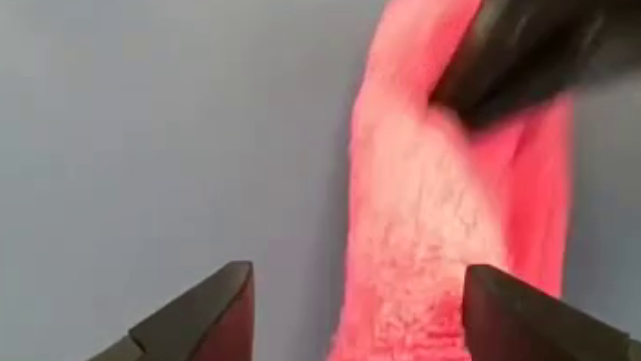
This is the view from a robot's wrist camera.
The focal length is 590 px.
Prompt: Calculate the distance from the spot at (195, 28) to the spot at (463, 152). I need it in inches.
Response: The distance is about 6 inches.

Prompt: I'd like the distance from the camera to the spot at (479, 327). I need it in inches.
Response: Depth: 4 inches.

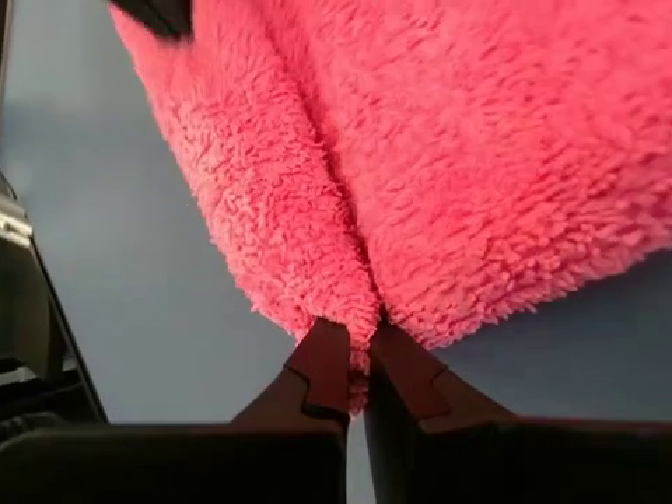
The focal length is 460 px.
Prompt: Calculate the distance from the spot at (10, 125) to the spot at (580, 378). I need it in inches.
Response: The distance is about 17 inches.

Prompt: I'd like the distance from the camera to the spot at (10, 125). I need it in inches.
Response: Depth: 14 inches.

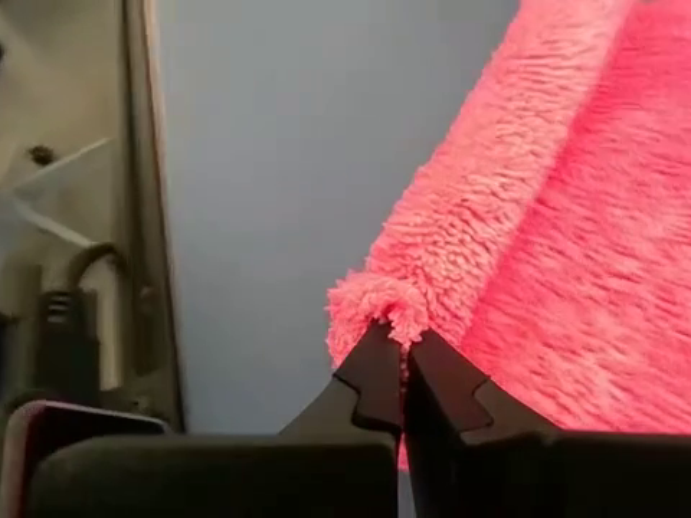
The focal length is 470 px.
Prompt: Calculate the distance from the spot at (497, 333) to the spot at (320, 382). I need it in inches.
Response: The distance is about 2 inches.

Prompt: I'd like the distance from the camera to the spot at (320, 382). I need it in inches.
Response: Depth: 5 inches.

